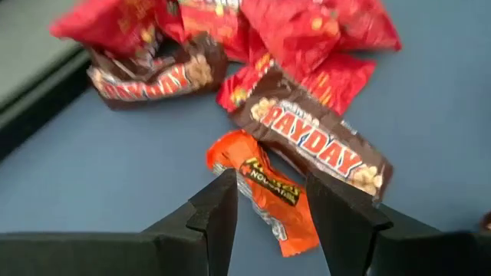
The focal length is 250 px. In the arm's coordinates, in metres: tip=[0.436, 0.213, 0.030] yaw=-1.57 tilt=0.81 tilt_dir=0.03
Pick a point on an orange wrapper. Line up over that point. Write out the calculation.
Orange wrapper: at (264, 191)
Spot straight below the gripper: (269, 190)
Gap right in the picture ≈ -0.002 m
Gap up in the picture ≈ 0.000 m
Picture right, in the arm's axes = (cos(yaw), sin(yaw)) = (cos(-1.57), sin(-1.57)) = (0.001, -1.000)
Picture up, in the arm's axes = (-sin(yaw), cos(yaw)) = (1.000, 0.001)
Move = gap right × picture right + gap up × picture up = -0.002 × (0.001, -1.000) + 0.000 × (1.000, 0.001) = (0.000, 0.002) m
Goal = tip + move = (0.436, 0.213) + (0.000, 0.002) = (0.436, 0.215) m
Length of the move = √(0.000² + 0.002²) = 0.002 m
Lined up to begin with (within 0.02 m)? 0.002 < 0.02, so yes
